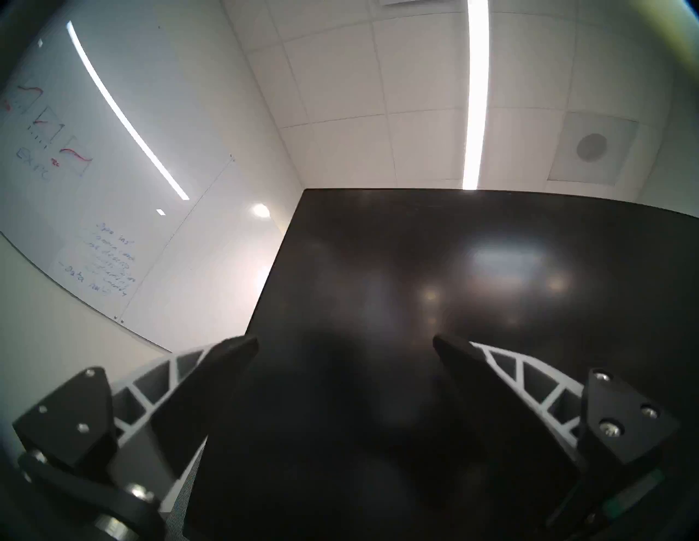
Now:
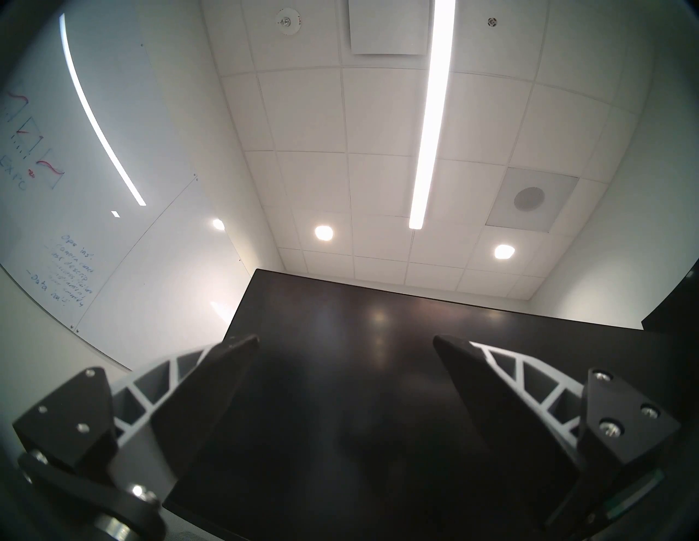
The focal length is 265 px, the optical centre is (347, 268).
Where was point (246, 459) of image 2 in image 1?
[307, 472]
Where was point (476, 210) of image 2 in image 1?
[537, 163]
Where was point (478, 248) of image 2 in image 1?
hidden
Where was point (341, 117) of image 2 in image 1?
[377, 75]
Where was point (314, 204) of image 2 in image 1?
[356, 176]
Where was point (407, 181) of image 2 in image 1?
[457, 137]
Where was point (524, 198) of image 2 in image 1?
[587, 146]
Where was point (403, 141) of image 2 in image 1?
[448, 92]
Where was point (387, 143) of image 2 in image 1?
[430, 97]
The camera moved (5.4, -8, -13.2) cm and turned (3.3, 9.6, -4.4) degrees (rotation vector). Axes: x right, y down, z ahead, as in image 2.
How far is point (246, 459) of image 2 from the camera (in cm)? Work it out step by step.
In image 1: (307, 472)
Lens distortion: too large to triangulate
Estimated depth ≈ 27.6 cm
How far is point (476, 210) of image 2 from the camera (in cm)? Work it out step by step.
In image 1: (537, 163)
Lens distortion: too large to triangulate
Estimated depth ≈ 219.2 cm
